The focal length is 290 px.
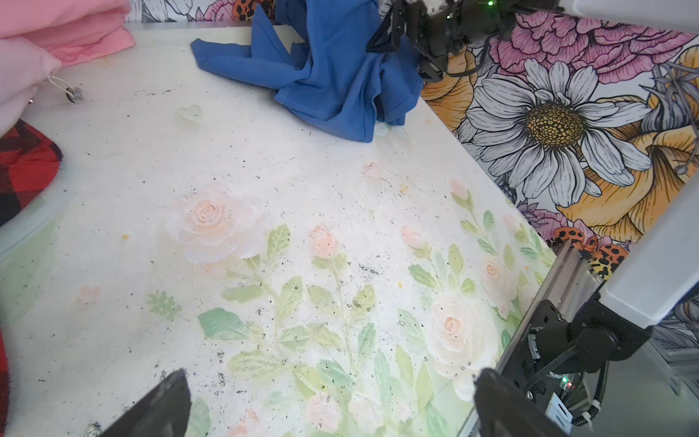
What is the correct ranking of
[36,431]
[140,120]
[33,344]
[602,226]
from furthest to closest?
[602,226], [140,120], [33,344], [36,431]

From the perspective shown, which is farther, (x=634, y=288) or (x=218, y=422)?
(x=634, y=288)

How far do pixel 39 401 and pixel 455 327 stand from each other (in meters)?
0.46

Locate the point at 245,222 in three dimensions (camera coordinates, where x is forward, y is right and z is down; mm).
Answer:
(374, -137, 5)

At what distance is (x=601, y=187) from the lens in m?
0.62

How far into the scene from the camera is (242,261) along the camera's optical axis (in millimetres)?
349

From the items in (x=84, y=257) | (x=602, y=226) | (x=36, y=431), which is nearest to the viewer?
(x=36, y=431)

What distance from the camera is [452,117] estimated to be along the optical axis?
30.39 inches

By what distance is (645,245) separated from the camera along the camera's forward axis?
1.129 ft

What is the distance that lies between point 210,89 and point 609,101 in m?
0.71

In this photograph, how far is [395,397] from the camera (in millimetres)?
351

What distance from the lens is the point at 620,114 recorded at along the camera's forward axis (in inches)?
22.13

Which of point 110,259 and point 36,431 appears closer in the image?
point 36,431

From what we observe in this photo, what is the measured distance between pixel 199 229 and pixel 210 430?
0.20m

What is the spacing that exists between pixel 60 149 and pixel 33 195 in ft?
0.19

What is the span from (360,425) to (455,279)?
26.0cm

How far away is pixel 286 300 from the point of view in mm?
349

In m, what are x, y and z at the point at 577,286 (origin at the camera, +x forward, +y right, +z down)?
(0.616, 0.464, 0.130)

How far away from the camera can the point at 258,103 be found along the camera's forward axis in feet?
1.58

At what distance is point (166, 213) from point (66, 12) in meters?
0.21

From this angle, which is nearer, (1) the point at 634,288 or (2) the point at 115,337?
(2) the point at 115,337

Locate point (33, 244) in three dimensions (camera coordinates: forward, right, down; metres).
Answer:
(0.268, -0.309, 0.024)

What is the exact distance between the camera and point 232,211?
37.3 cm
